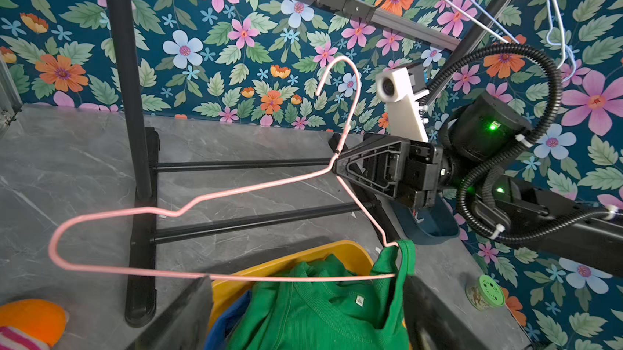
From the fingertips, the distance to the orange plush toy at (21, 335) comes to 419 mm.
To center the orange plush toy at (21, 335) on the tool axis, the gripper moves 340 mm to the left and 223 mm down.
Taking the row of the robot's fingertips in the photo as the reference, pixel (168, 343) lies below it.
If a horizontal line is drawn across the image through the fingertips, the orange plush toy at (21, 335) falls below it.
